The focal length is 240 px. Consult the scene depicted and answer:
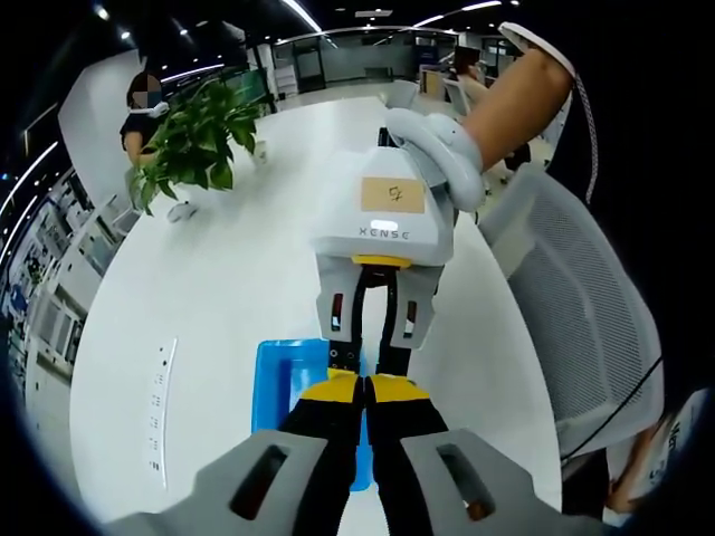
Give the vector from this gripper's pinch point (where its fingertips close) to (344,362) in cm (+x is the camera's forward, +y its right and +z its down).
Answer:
(4.2, -1.5, 0.7)

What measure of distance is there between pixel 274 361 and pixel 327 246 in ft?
0.747

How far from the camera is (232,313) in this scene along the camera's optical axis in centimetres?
34.0

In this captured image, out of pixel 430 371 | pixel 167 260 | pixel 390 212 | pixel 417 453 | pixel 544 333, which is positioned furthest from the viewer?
pixel 167 260

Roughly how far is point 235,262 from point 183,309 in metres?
0.143

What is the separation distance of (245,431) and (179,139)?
0.586m

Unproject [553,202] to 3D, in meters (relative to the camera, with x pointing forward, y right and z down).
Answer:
(0.264, 0.299, -0.104)

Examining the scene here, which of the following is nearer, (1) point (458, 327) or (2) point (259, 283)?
(1) point (458, 327)

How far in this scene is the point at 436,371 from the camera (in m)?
0.259

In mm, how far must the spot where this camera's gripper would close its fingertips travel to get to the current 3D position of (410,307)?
58

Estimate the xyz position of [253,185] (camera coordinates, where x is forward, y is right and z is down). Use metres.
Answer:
(0.603, -0.314, -0.243)

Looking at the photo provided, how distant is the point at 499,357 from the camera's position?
255mm

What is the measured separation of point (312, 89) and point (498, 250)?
247.37 inches

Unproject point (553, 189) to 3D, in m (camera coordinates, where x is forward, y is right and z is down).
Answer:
(0.259, 0.298, -0.124)

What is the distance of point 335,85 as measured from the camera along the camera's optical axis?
4.534 meters

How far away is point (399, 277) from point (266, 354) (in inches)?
7.61

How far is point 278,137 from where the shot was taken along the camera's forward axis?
2.895 feet

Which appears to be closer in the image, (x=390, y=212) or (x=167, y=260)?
(x=390, y=212)

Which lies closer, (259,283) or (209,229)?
(259,283)

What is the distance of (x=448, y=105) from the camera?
11.324ft

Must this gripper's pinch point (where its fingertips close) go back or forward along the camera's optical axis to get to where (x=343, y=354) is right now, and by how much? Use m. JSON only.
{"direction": "forward", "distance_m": 0.043}

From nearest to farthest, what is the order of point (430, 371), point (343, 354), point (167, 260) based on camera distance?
point (343, 354)
point (430, 371)
point (167, 260)

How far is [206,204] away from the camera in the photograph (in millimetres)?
585

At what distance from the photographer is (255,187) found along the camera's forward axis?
1.952 feet

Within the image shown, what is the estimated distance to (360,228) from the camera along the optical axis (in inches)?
3.57

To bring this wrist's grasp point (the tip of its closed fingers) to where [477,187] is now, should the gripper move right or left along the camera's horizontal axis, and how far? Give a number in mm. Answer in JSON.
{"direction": "right", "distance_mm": 46}

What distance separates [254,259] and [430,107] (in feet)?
14.064
